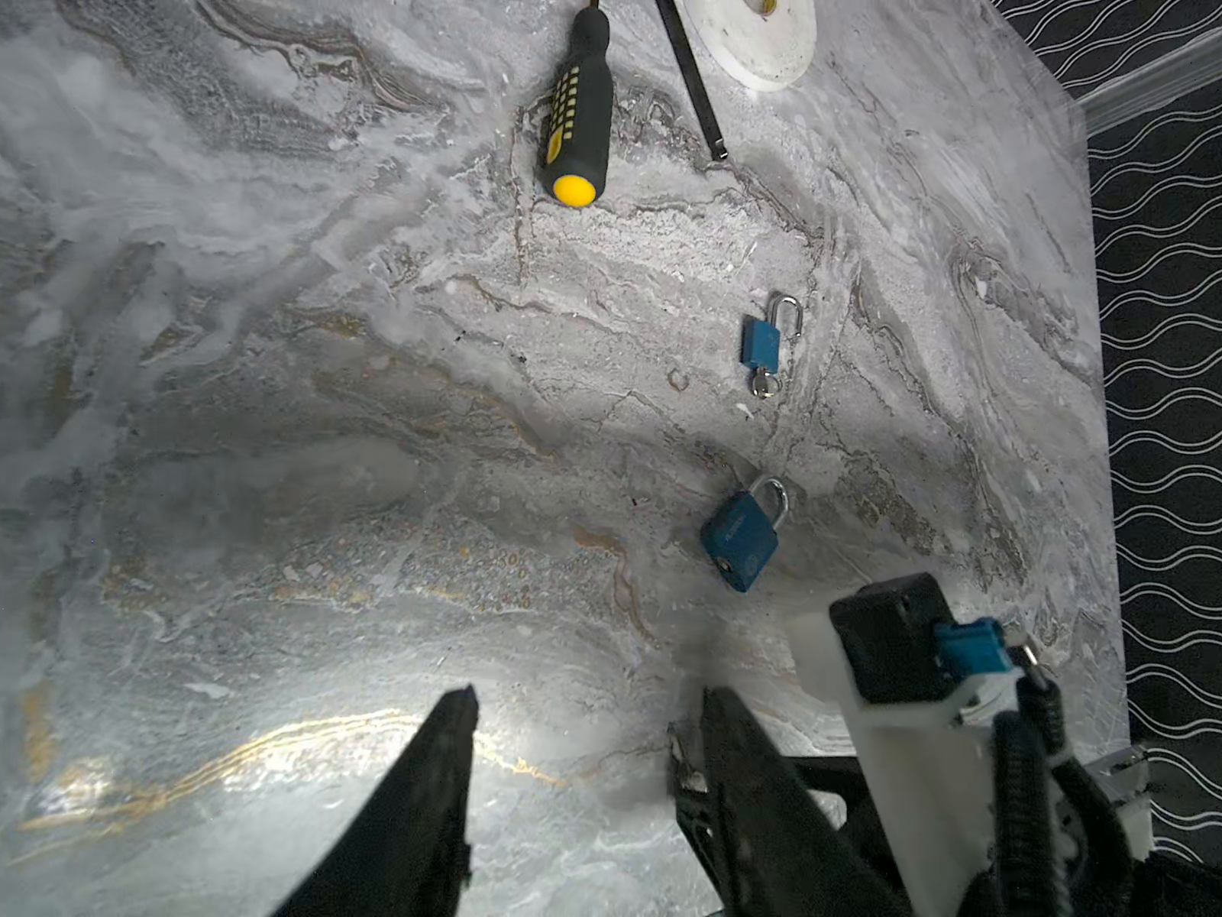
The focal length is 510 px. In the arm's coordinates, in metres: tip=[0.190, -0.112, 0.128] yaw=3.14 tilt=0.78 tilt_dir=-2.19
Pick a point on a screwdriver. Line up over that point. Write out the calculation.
Screwdriver: at (579, 104)
Spot straight below the gripper: (430, 613)
Error right in the image ≈ 0.048 m
Error up in the image ≈ 0.200 m
Image right, in the arm's axes = (cos(yaw), sin(yaw)) = (cos(3.14), sin(3.14)) = (-1.000, 0.002)
Image up, in the arm's axes = (-sin(yaw), cos(yaw)) = (-0.002, -1.000)
Move = error right * image right + error up * image up = 0.048 * (-1.000, 0.002) + 0.200 * (-0.002, -1.000) = (-0.048, -0.200) m
Goal = tip + move = (0.190, -0.112) + (-0.048, -0.200) = (0.142, -0.312) m
Length of the move = sqrt((-0.048)^2 + (-0.200)^2) = 0.206 m
Lined up before moving (within 0.02 m)? 0.206 >= 0.02, so no
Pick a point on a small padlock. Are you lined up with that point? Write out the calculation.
Small padlock: at (762, 341)
Spot straight below the gripper: (430, 613)
Error right in the image ≈ 0.179 m
Error up in the image ≈ 0.126 m
Image right, in the arm's axes = (cos(yaw), sin(yaw)) = (cos(3.14), sin(3.14)) = (-1.000, 0.002)
Image up, in the arm's axes = (-sin(yaw), cos(yaw)) = (-0.002, -1.000)
Move = error right * image right + error up * image up = 0.179 * (-1.000, 0.002) + 0.126 * (-0.002, -1.000) = (-0.179, -0.126) m
Goal = tip + move = (0.190, -0.112) + (-0.179, -0.126) = (0.011, -0.238) m
Length of the move = sqrt((-0.179)^2 + (-0.126)^2) = 0.219 m
Lined up (within 0.02 m)? 0.219 >= 0.02, so no
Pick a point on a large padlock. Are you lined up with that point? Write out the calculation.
Large padlock: at (739, 539)
Spot straight below the gripper: (430, 613)
Error right in the image ≈ 0.153 m
Error up in the image ≈ 0.022 m
Image right, in the arm's axes = (cos(yaw), sin(yaw)) = (cos(3.14), sin(3.14)) = (-1.000, 0.002)
Image up, in the arm's axes = (-sin(yaw), cos(yaw)) = (-0.002, -1.000)
Move = error right * image right + error up * image up = 0.153 * (-1.000, 0.002) + 0.022 * (-0.002, -1.000) = (-0.153, -0.022) m
Goal = tip + move = (0.190, -0.112) + (-0.153, -0.022) = (0.037, -0.134) m
Length of the move = sqrt((-0.153)^2 + (-0.022)^2) = 0.155 m
Lined up (within 0.02 m)? 0.155 >= 0.02, so no
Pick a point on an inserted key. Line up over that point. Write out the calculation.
Inserted key: at (764, 387)
Spot straight below the gripper: (430, 613)
Error right in the image ≈ 0.185 m
Error up in the image ≈ 0.102 m
Image right, in the arm's axes = (cos(yaw), sin(yaw)) = (cos(3.14), sin(3.14)) = (-1.000, 0.002)
Image up, in the arm's axes = (-sin(yaw), cos(yaw)) = (-0.002, -1.000)
Move = error right * image right + error up * image up = 0.185 * (-1.000, 0.002) + 0.102 * (-0.002, -1.000) = (-0.185, -0.102) m
Goal = tip + move = (0.190, -0.112) + (-0.185, -0.102) = (0.005, -0.214) m
Length of the move = sqrt((-0.185)^2 + (-0.102)^2) = 0.211 m
Lined up before moving (within 0.02 m)? 0.211 >= 0.02, so no
